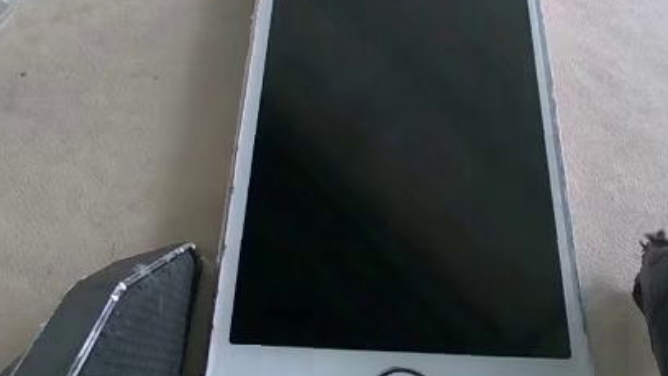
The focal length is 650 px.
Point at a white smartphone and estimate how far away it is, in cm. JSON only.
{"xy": [401, 327], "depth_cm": 9.3}
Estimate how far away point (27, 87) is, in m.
0.119
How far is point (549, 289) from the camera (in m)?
0.098
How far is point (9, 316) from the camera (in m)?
0.098
